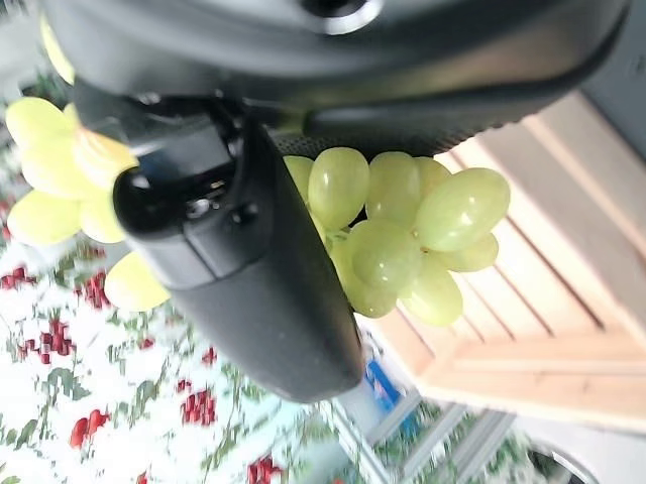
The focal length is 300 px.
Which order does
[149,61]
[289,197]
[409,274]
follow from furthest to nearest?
[409,274], [289,197], [149,61]

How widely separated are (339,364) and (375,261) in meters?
0.032

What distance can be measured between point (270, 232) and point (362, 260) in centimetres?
4.0

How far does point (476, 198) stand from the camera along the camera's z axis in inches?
3.34

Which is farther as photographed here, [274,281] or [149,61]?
[274,281]

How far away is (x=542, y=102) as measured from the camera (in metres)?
0.059

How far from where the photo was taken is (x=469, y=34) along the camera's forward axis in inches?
1.66

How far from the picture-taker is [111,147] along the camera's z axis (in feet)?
0.220

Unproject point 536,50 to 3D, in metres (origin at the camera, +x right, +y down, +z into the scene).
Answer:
(0.033, -0.031, 0.047)

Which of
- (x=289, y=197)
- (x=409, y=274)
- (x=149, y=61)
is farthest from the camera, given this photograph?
(x=409, y=274)

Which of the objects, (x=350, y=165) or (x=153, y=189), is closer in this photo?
(x=153, y=189)

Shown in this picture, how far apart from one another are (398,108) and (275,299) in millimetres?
46

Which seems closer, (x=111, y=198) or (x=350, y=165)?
(x=111, y=198)

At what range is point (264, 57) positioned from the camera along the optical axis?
0.044 m

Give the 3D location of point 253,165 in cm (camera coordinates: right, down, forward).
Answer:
(-1.3, -1.6, 5.8)

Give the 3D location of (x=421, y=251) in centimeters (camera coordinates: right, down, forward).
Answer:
(3.2, 0.0, 9.7)

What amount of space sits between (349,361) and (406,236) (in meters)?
0.042

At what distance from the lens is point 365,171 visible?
9.6 centimetres

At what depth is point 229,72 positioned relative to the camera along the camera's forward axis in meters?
0.047

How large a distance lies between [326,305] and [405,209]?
0.042 metres

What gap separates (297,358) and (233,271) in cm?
3.3

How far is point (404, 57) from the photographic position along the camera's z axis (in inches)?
1.78

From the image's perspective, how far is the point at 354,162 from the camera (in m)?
0.094
